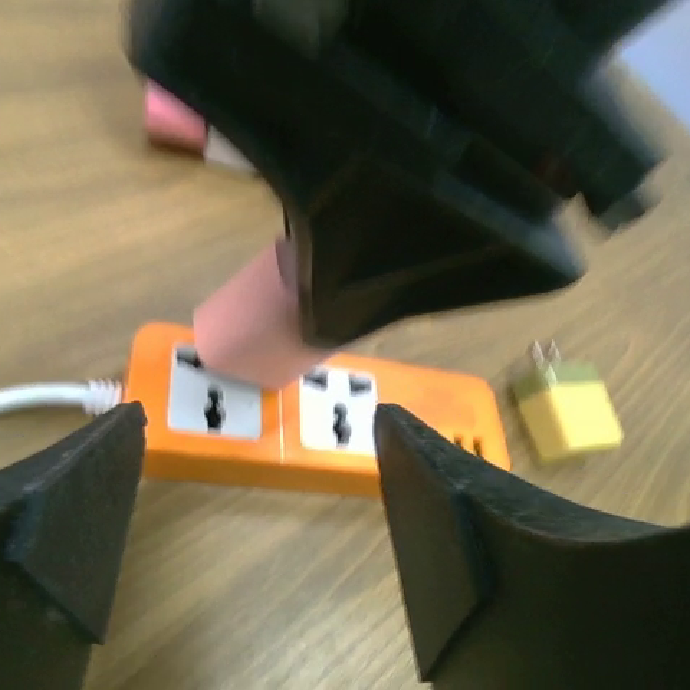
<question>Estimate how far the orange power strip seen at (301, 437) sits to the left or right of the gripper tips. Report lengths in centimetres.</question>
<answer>Maybe 1.3 cm to the right.</answer>
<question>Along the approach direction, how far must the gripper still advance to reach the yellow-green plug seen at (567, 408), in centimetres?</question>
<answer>Looks like 6.8 cm.</answer>
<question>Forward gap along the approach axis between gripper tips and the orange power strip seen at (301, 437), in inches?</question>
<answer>Looks like 0.9 in.</answer>
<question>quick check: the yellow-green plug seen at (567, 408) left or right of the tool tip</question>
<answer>Looks like right.</answer>
